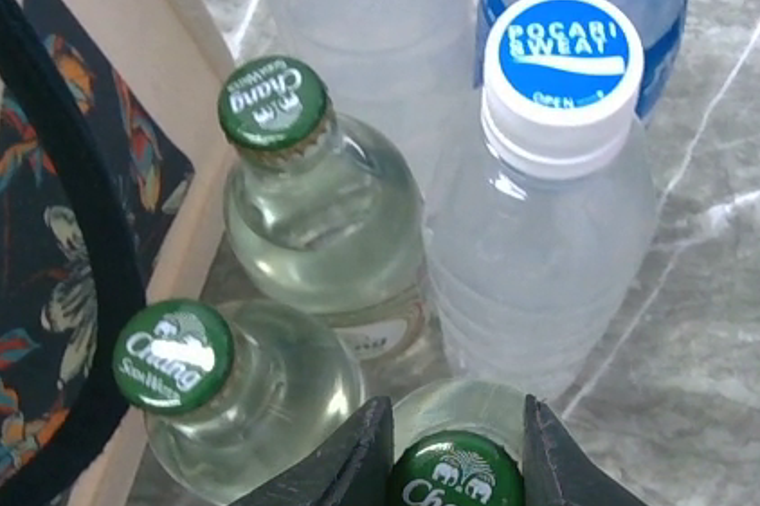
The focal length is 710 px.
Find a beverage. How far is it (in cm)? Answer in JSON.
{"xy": [542, 222], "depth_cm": 16.1}
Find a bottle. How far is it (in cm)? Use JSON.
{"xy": [242, 388], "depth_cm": 16.6}
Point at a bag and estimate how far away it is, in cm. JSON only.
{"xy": [54, 141], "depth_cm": 16.9}
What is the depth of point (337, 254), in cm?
21.3
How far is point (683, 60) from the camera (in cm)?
37.2
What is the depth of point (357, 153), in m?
0.200
